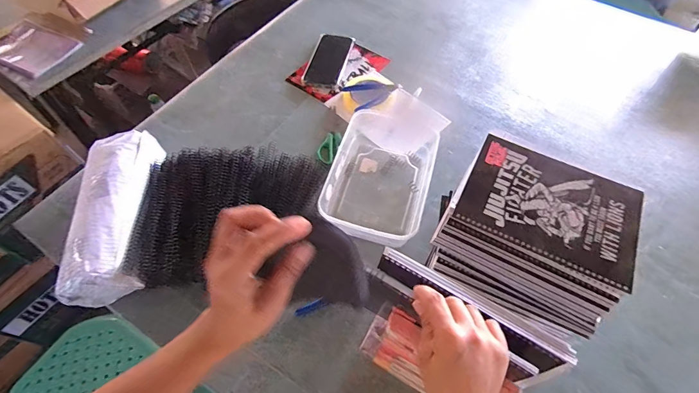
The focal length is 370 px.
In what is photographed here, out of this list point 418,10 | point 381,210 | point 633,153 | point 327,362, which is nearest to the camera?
point 327,362

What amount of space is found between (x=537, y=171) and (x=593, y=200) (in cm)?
7.1

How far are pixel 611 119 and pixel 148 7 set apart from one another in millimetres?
1380

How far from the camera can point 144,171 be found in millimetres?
599

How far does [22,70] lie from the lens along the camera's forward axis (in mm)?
1117

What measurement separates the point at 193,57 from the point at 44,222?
3.347ft

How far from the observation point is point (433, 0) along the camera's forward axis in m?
1.052

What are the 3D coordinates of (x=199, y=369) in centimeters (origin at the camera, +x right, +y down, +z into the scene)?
(-13.4, 15.4, 33.0)

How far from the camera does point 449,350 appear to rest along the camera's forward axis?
31.8cm

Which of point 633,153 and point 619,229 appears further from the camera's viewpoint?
point 633,153

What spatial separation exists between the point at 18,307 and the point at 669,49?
195.9cm

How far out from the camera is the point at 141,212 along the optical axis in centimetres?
54.8

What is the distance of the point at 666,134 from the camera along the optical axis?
76.8 centimetres

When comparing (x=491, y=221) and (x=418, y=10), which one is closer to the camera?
(x=491, y=221)

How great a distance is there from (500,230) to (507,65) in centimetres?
58.5

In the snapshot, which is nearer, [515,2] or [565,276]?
[565,276]

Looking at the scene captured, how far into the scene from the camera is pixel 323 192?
1.910 ft

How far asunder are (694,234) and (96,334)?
1175 millimetres

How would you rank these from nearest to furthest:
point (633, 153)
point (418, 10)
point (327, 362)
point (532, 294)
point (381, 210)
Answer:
point (532, 294) < point (327, 362) < point (381, 210) < point (633, 153) < point (418, 10)

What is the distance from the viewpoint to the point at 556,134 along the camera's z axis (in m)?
0.739

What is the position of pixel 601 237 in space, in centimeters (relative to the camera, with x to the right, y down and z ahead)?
(28.6, 4.6, 42.2)

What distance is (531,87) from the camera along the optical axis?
810 mm

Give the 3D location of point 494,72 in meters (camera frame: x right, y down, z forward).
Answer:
(0.327, -0.281, 0.837)
